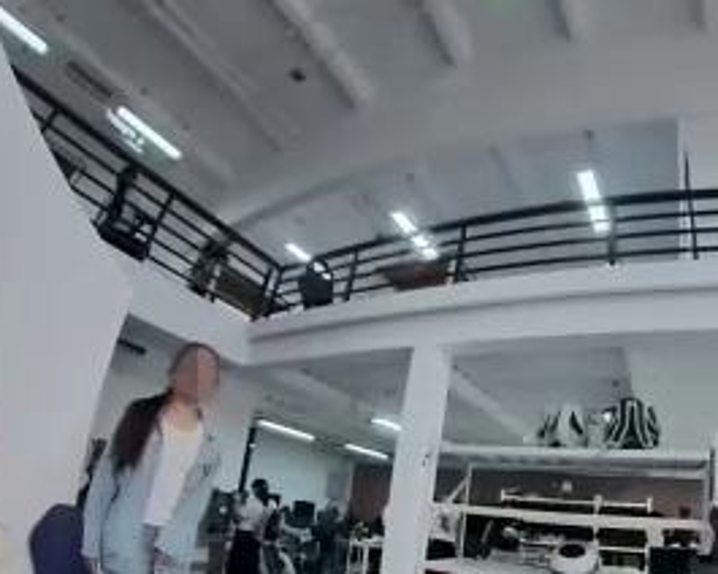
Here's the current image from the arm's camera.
Estimate how far from the lens the spot at pixel [497, 407] is. In m, please.
about 4.81m
Estimate how far from the lens the spot at pixel [486, 123] is. In m, please.
about 4.60m
Estimate how far from the lens the spot at pixel [665, 293] is. In m, please.
about 2.13m
